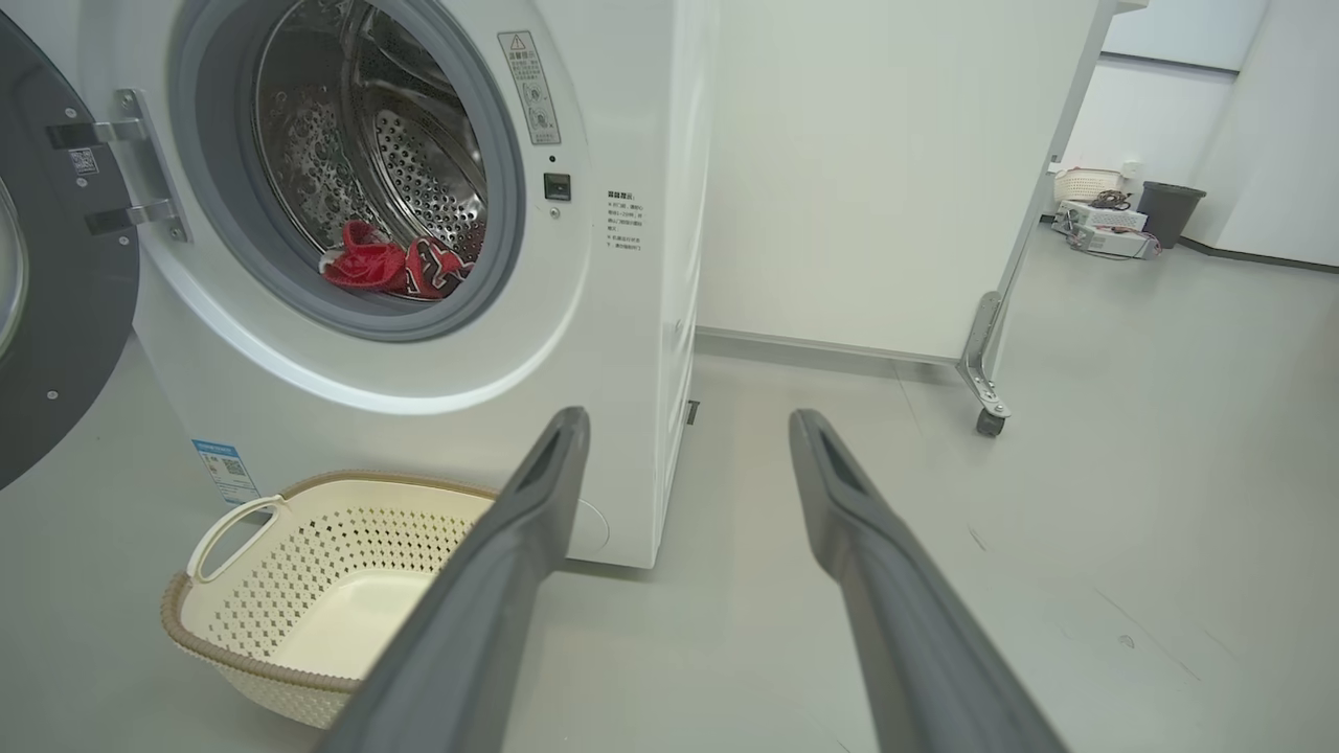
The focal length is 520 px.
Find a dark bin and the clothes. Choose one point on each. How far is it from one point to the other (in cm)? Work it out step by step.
Dark bin: pixel (1170, 209), depth ≈ 226.7 cm
Clothes: pixel (393, 268), depth ≈ 53.9 cm
Offset across the image ≈ 267.3 cm
Depth offset = 226.7 − 53.9 = 172.8 cm
Total distance = √(offset across the image² + depth offset²) = √(267.3² + 172.8²) = 318.3 cm
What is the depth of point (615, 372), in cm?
47.0
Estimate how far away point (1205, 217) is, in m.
2.30
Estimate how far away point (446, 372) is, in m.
0.51
